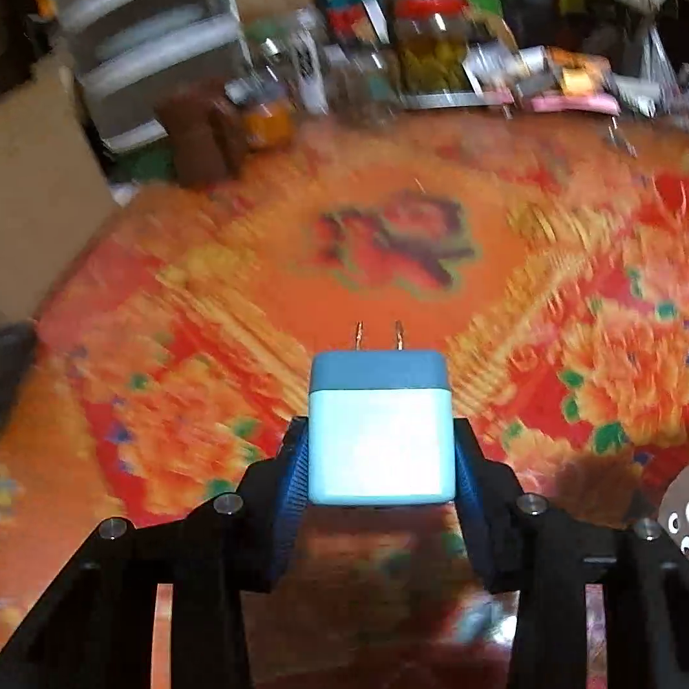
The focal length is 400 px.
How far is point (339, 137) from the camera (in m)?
0.43
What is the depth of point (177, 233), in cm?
34.0
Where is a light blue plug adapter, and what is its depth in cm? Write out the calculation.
Position in the image: (381, 435)
Endpoints: (308, 429), (454, 426)
Apparent size = sqrt((454 - 308)^2 + (429 - 426)^2) = 146 px
Real size ≈ 3.9 cm
Depth = focal length * real size / apparent size = 400 * 3.9 / 146 = 10.7 cm
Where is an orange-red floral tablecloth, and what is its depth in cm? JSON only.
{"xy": [261, 280], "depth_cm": 27.1}
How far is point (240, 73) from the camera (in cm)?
42.0
